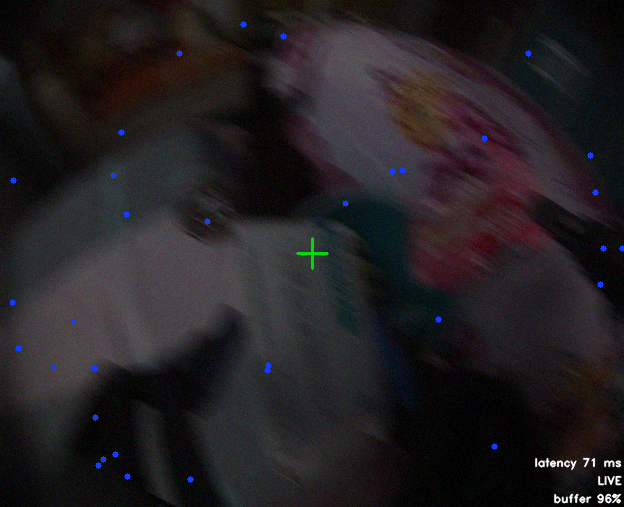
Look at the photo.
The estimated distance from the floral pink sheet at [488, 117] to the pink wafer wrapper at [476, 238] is 30.9 cm.
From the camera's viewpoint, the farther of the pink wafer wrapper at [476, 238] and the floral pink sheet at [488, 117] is the floral pink sheet.
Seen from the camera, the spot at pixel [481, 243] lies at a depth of 12.2 cm.
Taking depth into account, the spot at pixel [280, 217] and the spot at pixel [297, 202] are 8.9 cm apart.
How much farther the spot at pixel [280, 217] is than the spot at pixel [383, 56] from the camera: 52.0 cm.
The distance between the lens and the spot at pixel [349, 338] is 10.8 cm.
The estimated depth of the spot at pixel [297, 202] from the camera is 86.2 cm.
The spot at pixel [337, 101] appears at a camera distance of 40.5 cm.
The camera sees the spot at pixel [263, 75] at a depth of 100.7 cm.
